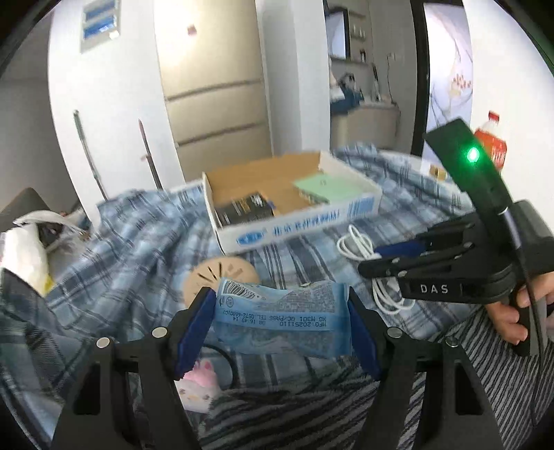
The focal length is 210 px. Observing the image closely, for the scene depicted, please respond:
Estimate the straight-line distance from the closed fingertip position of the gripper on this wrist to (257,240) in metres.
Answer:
0.13

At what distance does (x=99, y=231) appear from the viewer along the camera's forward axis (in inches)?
10.07

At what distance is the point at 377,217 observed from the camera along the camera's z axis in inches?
11.67

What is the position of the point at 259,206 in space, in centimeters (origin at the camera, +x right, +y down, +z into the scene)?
(-2.2, -3.4, 26.1)

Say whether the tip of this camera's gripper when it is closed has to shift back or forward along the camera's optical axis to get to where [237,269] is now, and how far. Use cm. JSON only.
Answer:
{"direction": "forward", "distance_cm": 8.7}

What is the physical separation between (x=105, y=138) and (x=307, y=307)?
171.6 centimetres

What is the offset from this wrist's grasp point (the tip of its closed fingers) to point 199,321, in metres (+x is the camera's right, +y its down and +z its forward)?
(-0.034, 0.003, -0.048)

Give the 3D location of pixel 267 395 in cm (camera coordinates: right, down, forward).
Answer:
(-0.7, 11.2, 11.6)

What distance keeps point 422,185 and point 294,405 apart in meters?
0.39

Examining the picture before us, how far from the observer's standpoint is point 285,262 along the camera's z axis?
237 millimetres

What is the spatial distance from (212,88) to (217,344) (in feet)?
3.60

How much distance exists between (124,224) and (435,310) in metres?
0.45

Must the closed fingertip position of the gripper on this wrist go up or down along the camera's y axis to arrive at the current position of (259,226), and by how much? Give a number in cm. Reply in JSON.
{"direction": "up", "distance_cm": 4.3}

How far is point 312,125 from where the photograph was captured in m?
1.29

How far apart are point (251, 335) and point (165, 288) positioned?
0.489ft

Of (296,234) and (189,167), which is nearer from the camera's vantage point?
(296,234)

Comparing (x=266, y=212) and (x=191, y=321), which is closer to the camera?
(x=191, y=321)

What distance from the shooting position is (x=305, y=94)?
1135mm

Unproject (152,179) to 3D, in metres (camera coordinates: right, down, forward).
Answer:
(-0.951, -0.413, 1.396)

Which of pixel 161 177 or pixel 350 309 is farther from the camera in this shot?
pixel 161 177

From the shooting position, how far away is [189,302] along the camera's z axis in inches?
7.30

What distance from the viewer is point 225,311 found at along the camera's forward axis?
0.10 metres

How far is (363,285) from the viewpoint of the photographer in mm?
205

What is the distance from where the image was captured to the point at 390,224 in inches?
11.14

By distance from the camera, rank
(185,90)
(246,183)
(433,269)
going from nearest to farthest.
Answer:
(433,269), (246,183), (185,90)

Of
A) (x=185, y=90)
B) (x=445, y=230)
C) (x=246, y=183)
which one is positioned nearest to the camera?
(x=445, y=230)

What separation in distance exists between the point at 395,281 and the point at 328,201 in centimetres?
13.5
